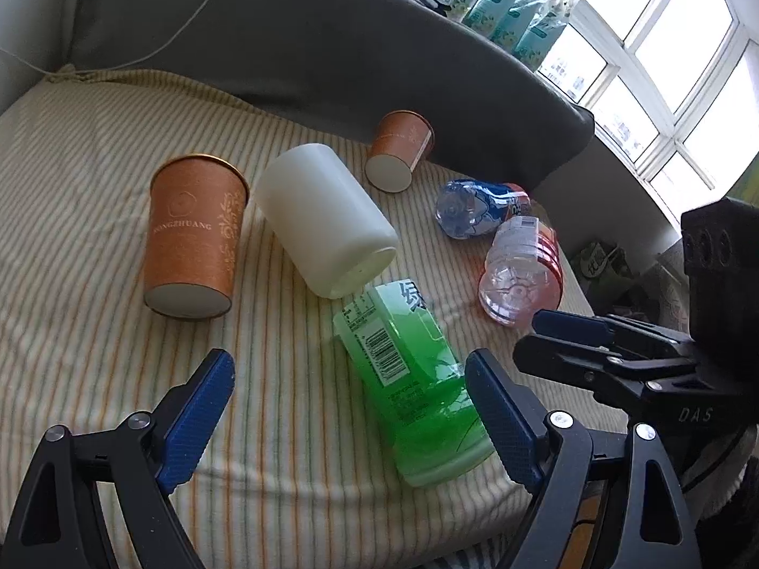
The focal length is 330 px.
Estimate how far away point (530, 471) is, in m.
0.059
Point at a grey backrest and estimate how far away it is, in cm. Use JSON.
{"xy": [333, 50], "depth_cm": 34.7}
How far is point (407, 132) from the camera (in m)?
0.332
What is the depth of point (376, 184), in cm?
34.7
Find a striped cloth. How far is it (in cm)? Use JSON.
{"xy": [301, 512], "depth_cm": 14.1}
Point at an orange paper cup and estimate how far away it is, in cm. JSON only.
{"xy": [199, 195], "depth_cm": 17.0}
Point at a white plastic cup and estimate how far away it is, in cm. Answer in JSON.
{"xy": [336, 236], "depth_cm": 19.8}
